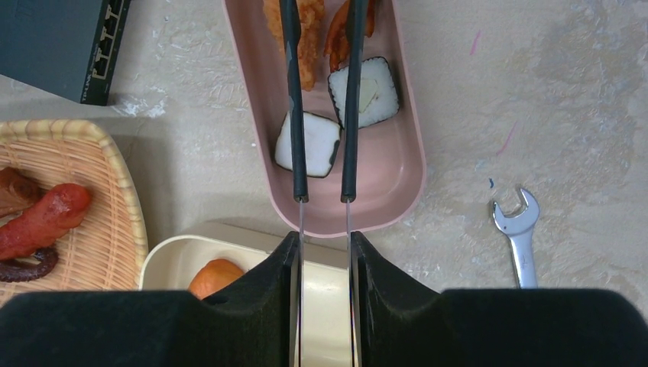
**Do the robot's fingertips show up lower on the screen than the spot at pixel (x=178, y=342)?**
No.

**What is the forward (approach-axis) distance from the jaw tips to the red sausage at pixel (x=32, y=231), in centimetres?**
The red sausage at pixel (x=32, y=231) is 5.4 centimetres ahead.

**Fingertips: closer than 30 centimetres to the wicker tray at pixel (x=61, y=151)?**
Yes.

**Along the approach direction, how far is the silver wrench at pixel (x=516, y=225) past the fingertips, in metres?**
I'd say 0.068 metres.

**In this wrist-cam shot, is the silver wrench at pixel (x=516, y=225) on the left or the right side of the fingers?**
The silver wrench at pixel (x=516, y=225)? right.

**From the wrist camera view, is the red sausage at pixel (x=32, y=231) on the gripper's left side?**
Yes.

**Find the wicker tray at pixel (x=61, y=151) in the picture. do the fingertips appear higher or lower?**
The fingertips are lower in the picture.

